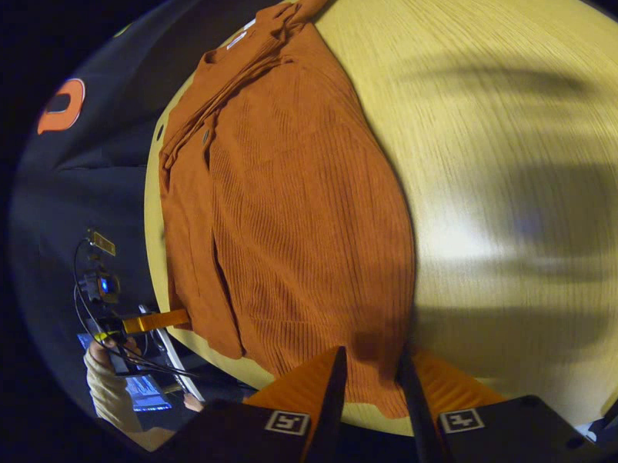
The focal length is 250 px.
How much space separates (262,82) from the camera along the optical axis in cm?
22.8

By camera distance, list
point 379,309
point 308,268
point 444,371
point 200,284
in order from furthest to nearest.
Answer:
point 200,284 → point 308,268 → point 379,309 → point 444,371

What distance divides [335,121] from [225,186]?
0.146 metres

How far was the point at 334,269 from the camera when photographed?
15.8 centimetres

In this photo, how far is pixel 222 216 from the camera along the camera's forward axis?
0.254 m

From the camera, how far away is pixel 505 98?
8.6 cm

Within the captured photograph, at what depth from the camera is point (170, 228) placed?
0.412m

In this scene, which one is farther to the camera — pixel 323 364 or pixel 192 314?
pixel 192 314

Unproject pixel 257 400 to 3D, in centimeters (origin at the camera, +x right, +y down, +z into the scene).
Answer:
(-2.8, 7.9, 8.0)

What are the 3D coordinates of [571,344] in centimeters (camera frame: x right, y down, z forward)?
(13.3, 6.9, 5.9)

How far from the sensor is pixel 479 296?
102 millimetres

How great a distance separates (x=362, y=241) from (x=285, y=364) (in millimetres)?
139

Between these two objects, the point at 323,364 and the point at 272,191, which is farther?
the point at 272,191

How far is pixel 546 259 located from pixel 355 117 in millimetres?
150

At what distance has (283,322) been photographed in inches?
7.48

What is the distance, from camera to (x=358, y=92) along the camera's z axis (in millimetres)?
154

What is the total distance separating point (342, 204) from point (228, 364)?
31.3 centimetres

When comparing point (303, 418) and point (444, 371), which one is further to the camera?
point (444, 371)

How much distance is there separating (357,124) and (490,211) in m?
0.101

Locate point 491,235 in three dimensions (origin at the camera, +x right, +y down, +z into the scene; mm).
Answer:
(90, 1, 99)

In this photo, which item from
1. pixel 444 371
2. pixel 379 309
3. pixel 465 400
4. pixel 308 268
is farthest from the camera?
pixel 308 268

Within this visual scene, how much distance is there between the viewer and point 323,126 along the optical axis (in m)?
0.162

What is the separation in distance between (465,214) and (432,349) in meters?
0.094
